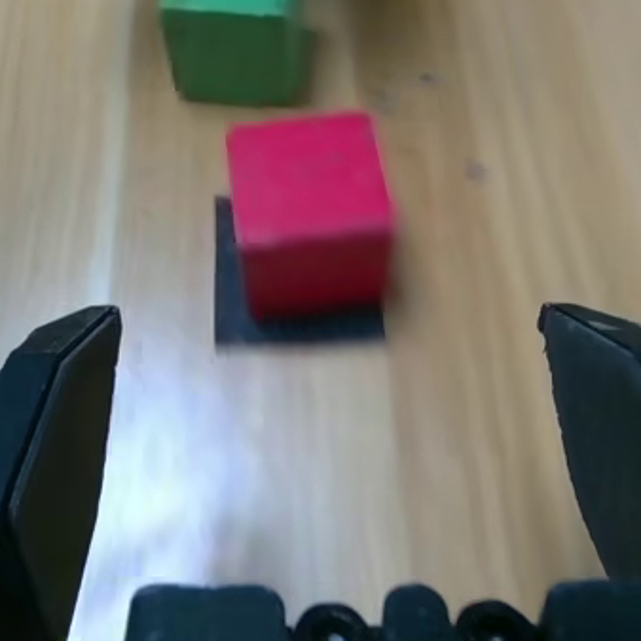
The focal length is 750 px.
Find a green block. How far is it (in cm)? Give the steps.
Pixel: (236, 36)
Endpoints: (162, 17), (300, 17)
Apparent size = 300 - 162 = 138 px
Real size ≈ 4.4 cm
Depth = focal length · real size / apparent size = 750 · 4.4 / 138 = 23.9 cm
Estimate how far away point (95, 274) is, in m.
0.23
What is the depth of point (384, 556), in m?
0.18
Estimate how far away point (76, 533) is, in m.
0.10
